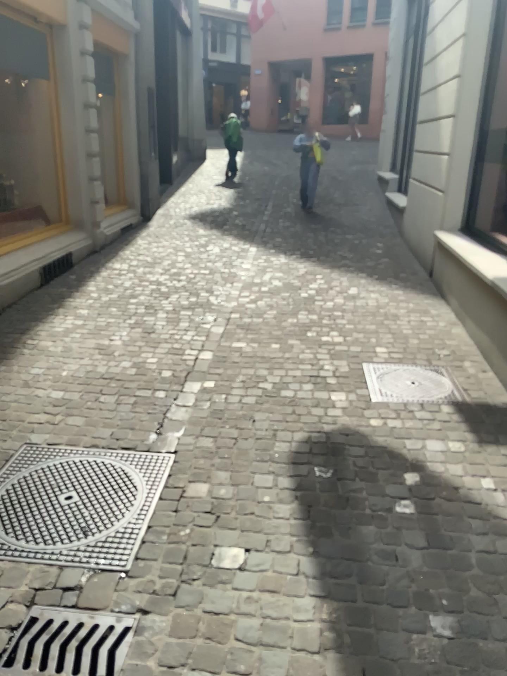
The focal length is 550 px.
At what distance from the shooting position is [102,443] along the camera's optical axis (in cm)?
297

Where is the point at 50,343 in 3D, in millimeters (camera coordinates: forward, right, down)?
(4238, -1554, 98)

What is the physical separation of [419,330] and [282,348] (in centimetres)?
121

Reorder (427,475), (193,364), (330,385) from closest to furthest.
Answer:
(427,475) < (330,385) < (193,364)

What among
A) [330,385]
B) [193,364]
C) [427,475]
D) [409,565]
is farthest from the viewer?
[193,364]

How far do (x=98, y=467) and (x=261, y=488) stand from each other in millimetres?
837

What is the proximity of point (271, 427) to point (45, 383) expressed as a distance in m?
1.55

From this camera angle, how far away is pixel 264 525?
7.73 feet

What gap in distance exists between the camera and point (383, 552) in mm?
2201

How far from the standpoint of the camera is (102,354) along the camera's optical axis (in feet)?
13.4

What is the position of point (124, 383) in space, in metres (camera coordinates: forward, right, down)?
(3.66, -0.85, 0.35)

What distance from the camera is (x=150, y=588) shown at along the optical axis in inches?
79.9

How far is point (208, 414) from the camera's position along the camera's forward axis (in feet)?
10.8

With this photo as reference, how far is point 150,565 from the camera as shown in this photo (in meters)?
2.14

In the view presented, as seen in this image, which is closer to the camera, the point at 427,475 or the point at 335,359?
the point at 427,475

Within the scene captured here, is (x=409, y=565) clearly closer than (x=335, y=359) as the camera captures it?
Yes

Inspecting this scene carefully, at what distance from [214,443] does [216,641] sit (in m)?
1.24

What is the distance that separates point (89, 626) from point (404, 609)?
1090mm

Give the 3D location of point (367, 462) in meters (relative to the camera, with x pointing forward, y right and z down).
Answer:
(2.81, 0.58, 0.67)

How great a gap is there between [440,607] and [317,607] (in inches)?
17.2

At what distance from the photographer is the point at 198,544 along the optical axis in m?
2.25

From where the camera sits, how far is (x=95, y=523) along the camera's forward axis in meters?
2.39
